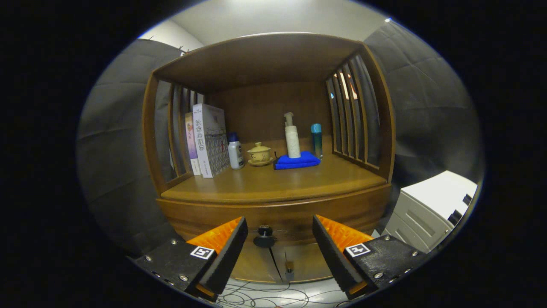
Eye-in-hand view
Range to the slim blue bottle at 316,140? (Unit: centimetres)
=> 46.0 cm
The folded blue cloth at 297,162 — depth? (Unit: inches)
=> 16.1 in
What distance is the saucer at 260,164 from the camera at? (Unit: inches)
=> 17.8 in
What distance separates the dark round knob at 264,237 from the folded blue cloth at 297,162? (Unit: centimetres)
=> 26.2 cm
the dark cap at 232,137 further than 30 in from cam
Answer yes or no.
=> No
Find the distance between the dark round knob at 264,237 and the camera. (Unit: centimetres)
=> 20.4 cm
